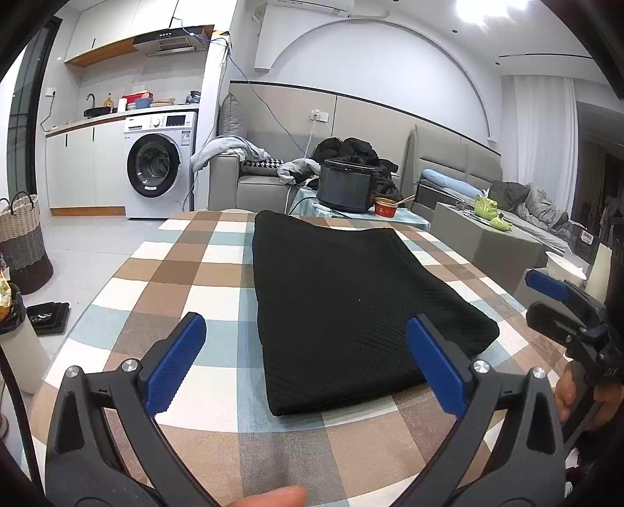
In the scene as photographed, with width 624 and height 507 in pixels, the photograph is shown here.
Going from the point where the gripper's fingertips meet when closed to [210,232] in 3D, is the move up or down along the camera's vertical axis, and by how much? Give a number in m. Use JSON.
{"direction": "up", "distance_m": 0.059}

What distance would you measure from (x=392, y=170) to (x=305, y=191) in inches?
35.65

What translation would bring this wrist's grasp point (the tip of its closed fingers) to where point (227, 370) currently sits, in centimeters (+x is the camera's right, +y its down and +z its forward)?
(-6.5, 7.1, 4.5)

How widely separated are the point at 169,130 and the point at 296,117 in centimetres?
116.8

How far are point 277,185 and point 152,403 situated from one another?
1.49 metres

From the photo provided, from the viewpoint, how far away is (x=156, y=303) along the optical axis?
233 millimetres

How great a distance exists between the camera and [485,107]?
2.15 metres

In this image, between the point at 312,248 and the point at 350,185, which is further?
the point at 350,185

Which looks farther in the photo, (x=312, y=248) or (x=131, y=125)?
(x=131, y=125)

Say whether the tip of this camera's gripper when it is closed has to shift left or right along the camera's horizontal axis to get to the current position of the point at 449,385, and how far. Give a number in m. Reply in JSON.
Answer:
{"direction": "right", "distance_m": 0.051}

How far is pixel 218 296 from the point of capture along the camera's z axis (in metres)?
0.27

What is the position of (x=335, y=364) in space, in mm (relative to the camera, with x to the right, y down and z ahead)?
(26, 101, 186)

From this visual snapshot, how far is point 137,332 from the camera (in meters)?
0.19

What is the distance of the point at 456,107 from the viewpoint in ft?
7.16

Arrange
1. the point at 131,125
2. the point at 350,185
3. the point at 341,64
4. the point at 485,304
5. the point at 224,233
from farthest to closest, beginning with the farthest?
the point at 341,64, the point at 131,125, the point at 350,185, the point at 224,233, the point at 485,304

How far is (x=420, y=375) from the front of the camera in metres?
0.18

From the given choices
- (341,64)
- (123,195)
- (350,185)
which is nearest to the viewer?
(350,185)

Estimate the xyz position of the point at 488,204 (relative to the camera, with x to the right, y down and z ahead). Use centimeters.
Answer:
(75.2, -16.9, 76.4)

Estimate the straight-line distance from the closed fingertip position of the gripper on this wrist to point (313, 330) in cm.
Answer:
10.2

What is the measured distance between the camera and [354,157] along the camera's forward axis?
4.522 feet

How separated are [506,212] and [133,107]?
3.35 meters

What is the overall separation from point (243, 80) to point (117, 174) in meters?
1.39

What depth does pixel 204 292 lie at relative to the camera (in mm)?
270

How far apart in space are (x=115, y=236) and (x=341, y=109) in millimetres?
2237

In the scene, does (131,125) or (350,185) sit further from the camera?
(131,125)

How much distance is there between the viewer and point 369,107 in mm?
2106

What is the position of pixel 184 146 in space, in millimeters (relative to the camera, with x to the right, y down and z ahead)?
(-850, -699, 1437)
